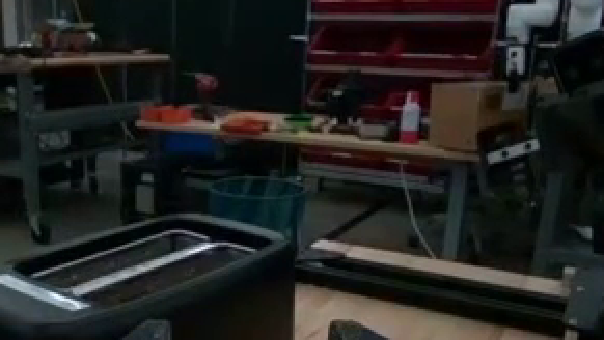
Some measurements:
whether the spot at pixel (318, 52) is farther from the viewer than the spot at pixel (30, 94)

yes

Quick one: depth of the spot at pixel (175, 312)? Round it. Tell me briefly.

Around 0.3 meters.

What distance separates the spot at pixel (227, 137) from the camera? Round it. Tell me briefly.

It's 3.1 meters away.

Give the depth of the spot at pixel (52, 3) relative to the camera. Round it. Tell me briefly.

Around 5.5 meters.

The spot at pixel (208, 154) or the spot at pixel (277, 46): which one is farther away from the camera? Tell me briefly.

Looks like the spot at pixel (277, 46).

